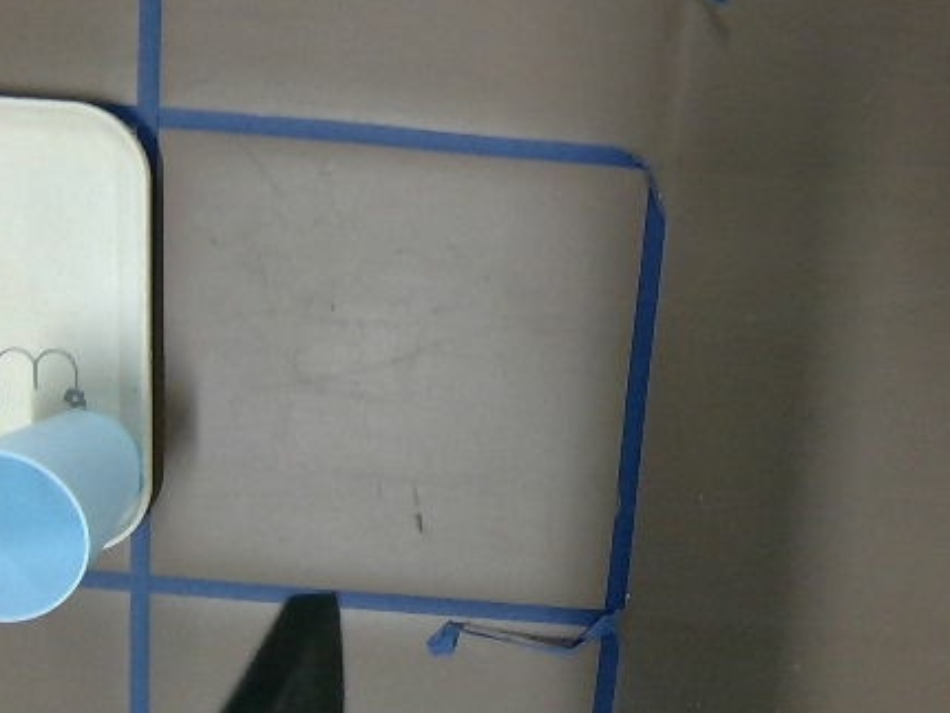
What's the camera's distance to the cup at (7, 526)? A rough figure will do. 47 cm
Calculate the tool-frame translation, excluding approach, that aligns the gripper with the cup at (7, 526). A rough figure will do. 28 cm to the left / 11 cm down
